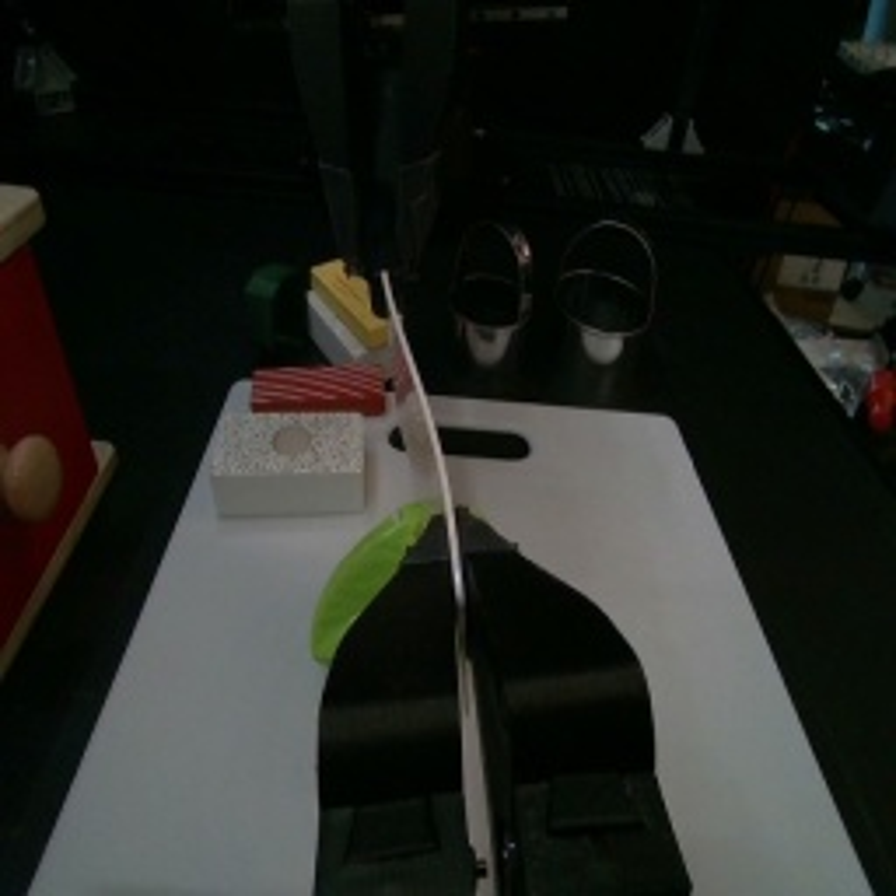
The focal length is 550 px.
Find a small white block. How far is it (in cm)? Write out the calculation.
Pixel: (264, 463)
Opposite edges: (211, 463), (362, 463)
Span in the image = 362 - 211 = 151 px
Physical span: about 7.6 cm
Depth = focal length * physical span / span in the image = 550 * 7.6 / 151 = 27.7 cm
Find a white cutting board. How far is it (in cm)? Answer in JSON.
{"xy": [197, 771], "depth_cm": 20.6}
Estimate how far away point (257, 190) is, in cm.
56.4
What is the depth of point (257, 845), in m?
0.19
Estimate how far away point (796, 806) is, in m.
0.21
